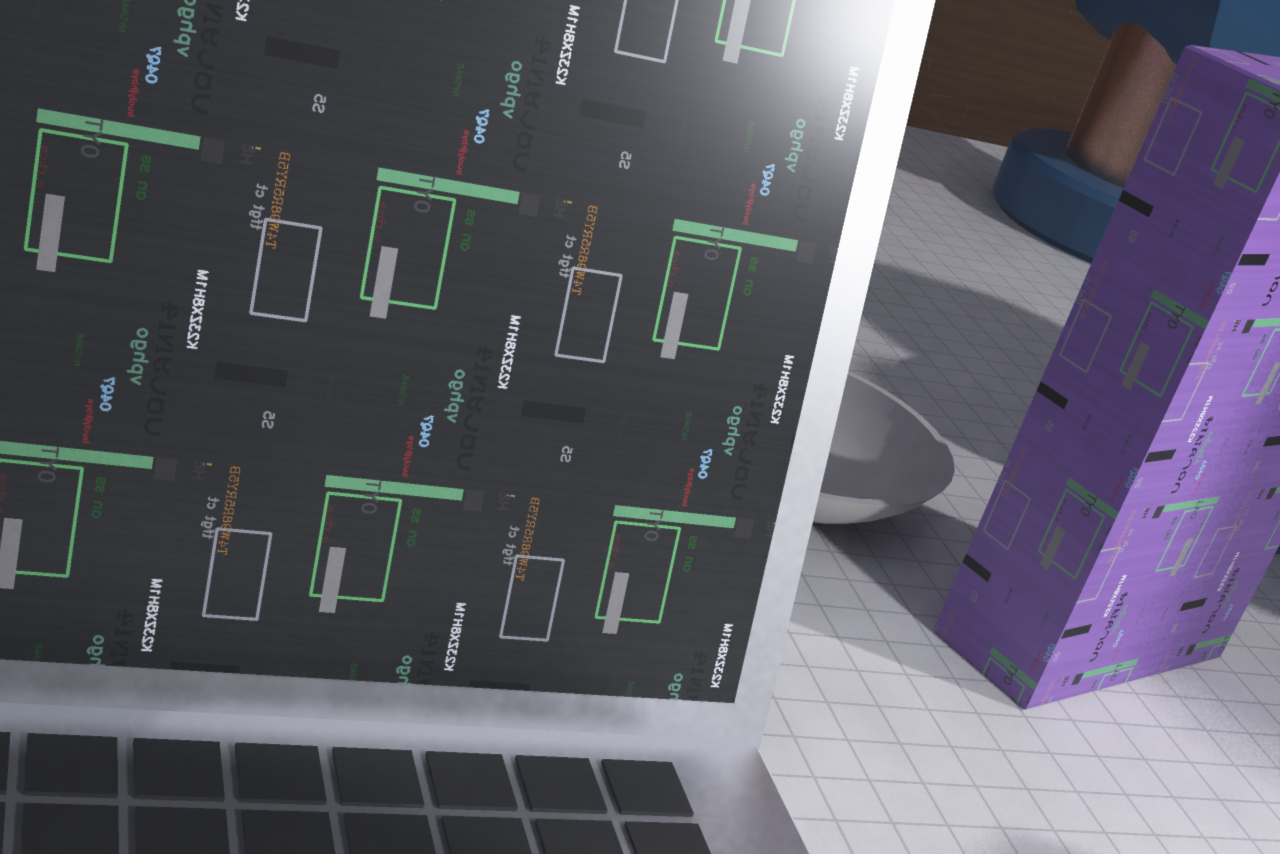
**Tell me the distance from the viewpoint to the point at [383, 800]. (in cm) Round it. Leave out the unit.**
32

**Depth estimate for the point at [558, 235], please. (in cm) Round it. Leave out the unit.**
33

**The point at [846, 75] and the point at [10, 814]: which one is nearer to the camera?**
point at [10, 814]

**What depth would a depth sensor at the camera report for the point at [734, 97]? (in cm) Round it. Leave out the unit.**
33

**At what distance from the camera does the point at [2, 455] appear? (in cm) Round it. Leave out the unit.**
31

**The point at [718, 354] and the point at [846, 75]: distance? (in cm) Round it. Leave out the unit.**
6

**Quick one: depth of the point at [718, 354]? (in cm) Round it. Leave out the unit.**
35

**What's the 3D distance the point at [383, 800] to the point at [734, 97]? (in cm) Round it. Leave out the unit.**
15

